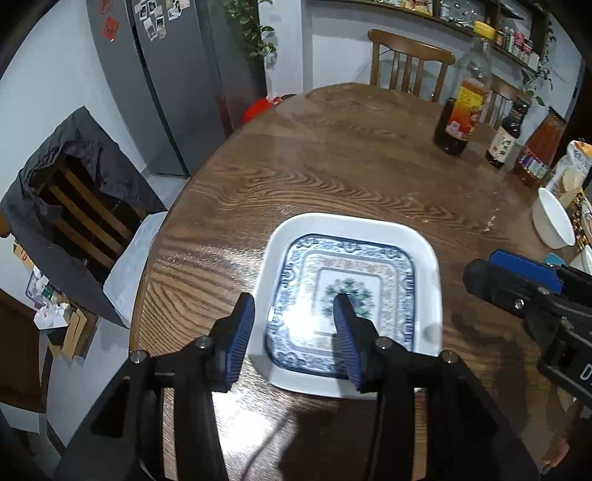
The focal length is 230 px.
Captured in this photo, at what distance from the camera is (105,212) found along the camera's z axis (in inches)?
21.29

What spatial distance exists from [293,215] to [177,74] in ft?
3.44

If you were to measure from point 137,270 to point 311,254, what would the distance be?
63.8 centimetres

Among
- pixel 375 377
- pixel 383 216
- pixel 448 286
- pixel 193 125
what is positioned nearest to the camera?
pixel 375 377

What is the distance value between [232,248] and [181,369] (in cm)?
16.2

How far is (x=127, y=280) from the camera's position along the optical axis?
1.818 ft

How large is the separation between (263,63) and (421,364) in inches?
56.84

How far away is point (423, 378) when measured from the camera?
0.202 feet

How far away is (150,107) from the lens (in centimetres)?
91.5

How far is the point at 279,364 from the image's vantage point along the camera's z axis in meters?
0.15

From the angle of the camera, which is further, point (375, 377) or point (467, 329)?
point (467, 329)

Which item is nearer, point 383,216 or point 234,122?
point 383,216

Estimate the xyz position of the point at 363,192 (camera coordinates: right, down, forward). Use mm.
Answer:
(77, -58, 253)

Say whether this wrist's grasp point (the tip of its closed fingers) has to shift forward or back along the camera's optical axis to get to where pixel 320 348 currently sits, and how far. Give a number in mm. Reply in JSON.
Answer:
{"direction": "forward", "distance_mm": 26}

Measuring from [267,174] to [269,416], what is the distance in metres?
0.26

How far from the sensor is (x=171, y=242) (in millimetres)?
224

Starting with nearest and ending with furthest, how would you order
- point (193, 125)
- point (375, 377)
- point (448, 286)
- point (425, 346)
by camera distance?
point (375, 377) < point (425, 346) < point (448, 286) < point (193, 125)

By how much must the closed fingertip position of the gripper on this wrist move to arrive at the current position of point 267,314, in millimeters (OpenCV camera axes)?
(-23, 23, 42)

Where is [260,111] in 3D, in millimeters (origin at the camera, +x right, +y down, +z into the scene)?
(-194, -692, 1046)

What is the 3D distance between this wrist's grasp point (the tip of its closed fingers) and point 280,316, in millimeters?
49

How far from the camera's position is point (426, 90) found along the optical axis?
2.937ft

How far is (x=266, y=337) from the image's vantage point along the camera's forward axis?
0.532 ft

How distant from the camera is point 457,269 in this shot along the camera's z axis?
0.641ft

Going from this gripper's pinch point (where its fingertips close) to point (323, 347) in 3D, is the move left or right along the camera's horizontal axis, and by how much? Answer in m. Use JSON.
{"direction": "right", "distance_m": 0.020}

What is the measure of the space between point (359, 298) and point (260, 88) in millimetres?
1384

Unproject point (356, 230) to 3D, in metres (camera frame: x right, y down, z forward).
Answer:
(0.054, -0.011, 0.202)

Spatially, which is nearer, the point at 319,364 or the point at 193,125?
the point at 319,364
